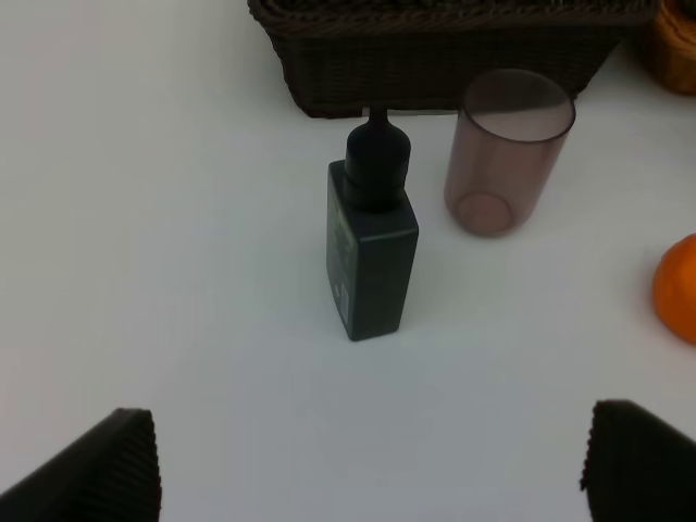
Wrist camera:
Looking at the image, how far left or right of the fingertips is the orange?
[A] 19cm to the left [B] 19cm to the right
[B] 19cm to the right

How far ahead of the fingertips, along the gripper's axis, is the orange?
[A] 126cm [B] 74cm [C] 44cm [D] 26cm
[D] 26cm

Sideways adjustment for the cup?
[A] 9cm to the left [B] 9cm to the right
[B] 9cm to the right

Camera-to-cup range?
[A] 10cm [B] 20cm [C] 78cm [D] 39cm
[D] 39cm

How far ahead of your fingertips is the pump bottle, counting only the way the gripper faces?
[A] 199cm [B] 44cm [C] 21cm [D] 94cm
[C] 21cm

